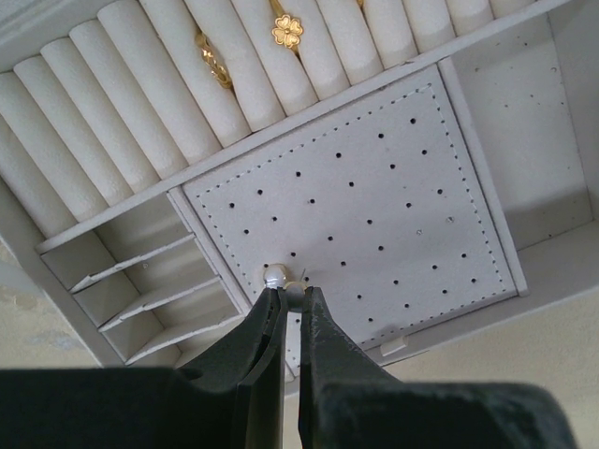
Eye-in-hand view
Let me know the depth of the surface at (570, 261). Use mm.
161 mm
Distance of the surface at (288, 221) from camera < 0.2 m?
Yes
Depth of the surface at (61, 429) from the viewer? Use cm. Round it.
3 cm
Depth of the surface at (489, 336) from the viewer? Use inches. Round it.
10 in
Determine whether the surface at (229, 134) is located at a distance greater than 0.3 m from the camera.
No
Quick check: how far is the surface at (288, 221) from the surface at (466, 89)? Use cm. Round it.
9 cm
